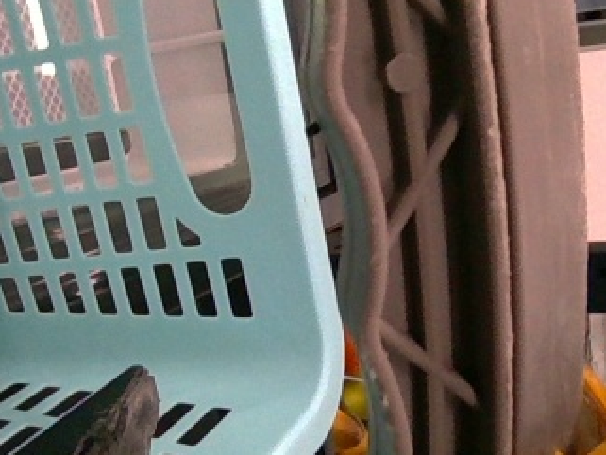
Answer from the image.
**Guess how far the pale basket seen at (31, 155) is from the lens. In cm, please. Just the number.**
31.4

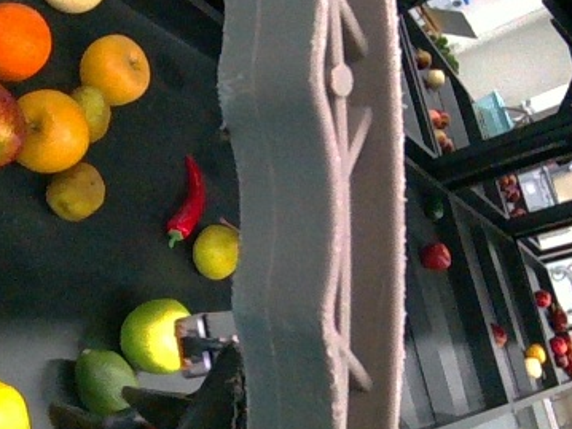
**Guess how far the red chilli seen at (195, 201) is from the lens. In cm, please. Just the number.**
82.2

